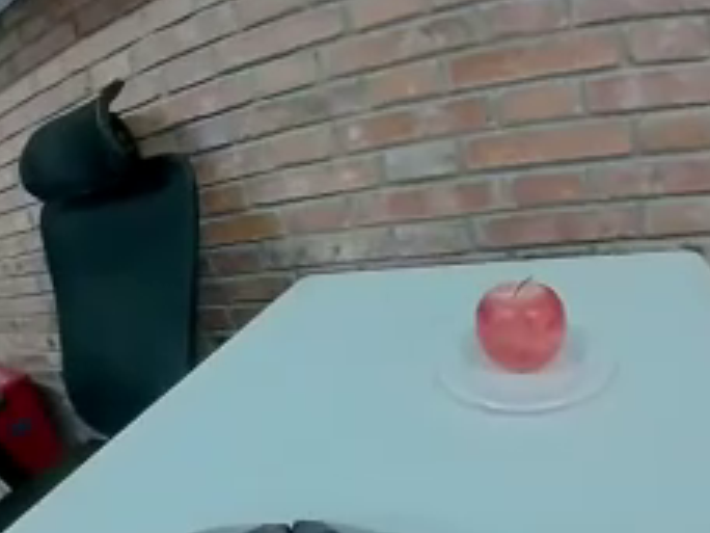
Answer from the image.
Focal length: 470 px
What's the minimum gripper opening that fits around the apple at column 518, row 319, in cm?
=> It measures about 7.4 centimetres.
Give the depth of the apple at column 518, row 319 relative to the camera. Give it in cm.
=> About 37.6 centimetres from the camera.
